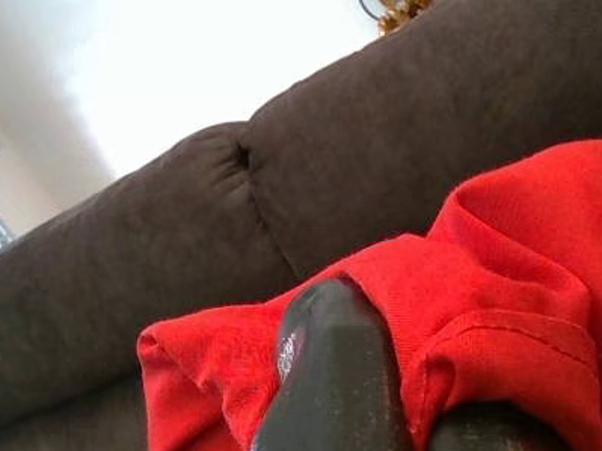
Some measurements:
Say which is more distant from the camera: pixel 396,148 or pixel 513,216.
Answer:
pixel 396,148
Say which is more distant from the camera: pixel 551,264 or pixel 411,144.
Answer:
pixel 411,144
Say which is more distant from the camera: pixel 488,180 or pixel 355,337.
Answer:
pixel 488,180
